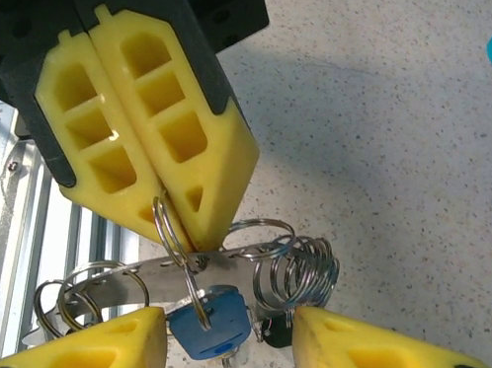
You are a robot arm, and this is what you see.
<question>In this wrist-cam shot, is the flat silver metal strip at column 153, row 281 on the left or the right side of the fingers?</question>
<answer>It's left for the flat silver metal strip at column 153, row 281.</answer>
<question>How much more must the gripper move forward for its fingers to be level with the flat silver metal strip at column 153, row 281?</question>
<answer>Roughly 2.2 centimetres.</answer>
